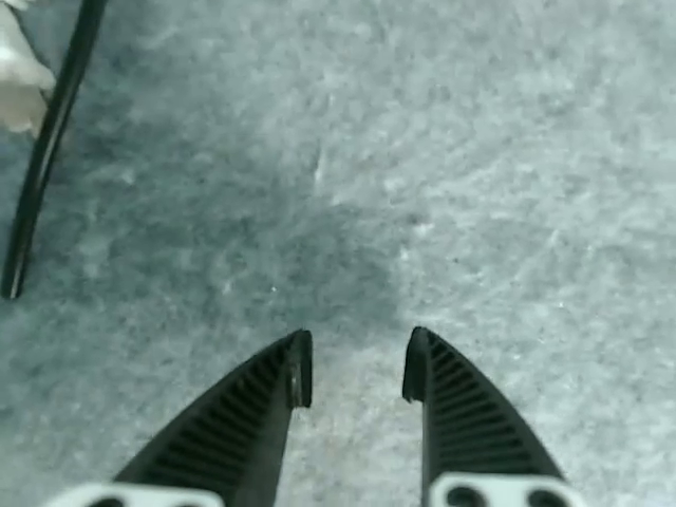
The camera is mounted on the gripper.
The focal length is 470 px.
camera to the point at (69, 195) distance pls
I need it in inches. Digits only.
5.6

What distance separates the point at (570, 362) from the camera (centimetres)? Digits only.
14.3

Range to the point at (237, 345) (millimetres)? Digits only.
142

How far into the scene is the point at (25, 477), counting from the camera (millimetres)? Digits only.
146

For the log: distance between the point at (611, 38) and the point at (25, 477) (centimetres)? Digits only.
22.1

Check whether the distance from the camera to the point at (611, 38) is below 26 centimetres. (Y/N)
Y

